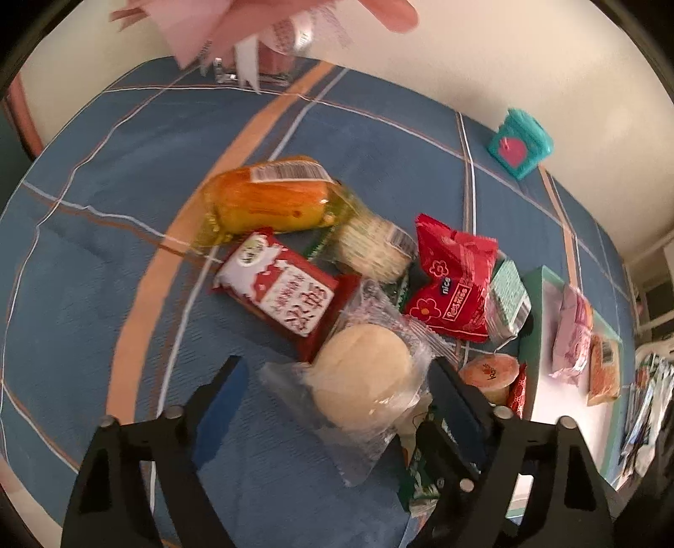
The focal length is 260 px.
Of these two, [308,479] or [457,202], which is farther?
[457,202]

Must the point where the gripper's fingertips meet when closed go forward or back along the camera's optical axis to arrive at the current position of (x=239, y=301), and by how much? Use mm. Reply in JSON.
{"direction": "forward", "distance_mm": 24}

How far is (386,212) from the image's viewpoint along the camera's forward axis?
0.206m

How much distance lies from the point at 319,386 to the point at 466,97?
0.469 m

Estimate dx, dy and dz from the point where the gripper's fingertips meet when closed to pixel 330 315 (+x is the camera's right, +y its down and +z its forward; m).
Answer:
(-0.003, -0.020, 0.015)

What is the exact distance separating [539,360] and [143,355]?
0.963 feet

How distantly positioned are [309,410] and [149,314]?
0.405ft

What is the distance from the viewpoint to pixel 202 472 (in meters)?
0.115

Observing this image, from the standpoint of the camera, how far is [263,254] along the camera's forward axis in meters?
0.149

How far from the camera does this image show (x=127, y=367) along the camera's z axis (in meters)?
0.126

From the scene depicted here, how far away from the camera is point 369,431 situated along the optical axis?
113 mm

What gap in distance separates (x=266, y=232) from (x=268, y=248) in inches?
0.57

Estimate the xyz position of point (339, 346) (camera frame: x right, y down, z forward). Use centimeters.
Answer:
(0.2, 2.8, 12.6)

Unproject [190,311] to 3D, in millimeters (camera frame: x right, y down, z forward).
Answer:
(-95, 14, 149)

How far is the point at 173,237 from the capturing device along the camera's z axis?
163 mm

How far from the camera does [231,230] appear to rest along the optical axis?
0.513ft

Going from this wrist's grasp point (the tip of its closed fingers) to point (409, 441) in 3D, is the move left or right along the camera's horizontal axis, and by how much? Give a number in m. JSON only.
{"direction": "right", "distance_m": 0.040}

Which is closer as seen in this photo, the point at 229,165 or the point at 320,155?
the point at 229,165

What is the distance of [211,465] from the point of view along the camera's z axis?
11.9 cm

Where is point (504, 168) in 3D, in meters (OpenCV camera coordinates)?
(0.245, -0.177, 0.289)

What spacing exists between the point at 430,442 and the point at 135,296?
0.666ft

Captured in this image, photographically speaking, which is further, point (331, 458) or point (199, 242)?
point (199, 242)

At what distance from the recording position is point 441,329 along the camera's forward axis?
6.80 inches

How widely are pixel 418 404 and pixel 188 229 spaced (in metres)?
0.191

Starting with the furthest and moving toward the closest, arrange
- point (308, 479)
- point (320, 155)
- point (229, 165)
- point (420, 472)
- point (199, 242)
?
point (320, 155)
point (229, 165)
point (199, 242)
point (308, 479)
point (420, 472)

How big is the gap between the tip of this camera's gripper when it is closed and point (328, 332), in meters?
0.015

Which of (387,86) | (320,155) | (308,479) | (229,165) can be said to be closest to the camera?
(308,479)
